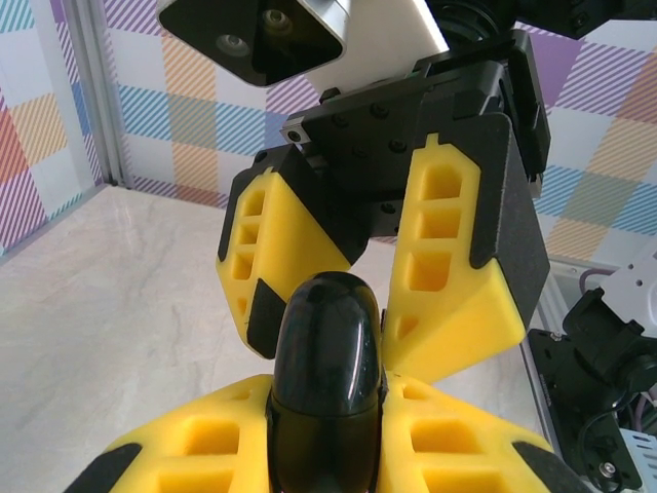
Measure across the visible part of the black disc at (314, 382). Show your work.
Actual span ≈ 1.9 cm
Edges: (273, 381), (380, 384)
Span in the image = √((380 − 273)² + (384 − 381)²) = 107 px
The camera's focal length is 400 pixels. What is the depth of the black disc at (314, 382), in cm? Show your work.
Depth = focal length × actual span / span in the image = 400 × 1.9 / 107 = 7.1 cm
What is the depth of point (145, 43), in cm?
65.0
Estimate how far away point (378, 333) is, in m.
0.08
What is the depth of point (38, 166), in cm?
61.3
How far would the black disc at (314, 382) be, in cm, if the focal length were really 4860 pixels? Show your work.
Depth = focal length × actual span / span in the image = 4860 × 1.9 / 107 = 86.3 cm
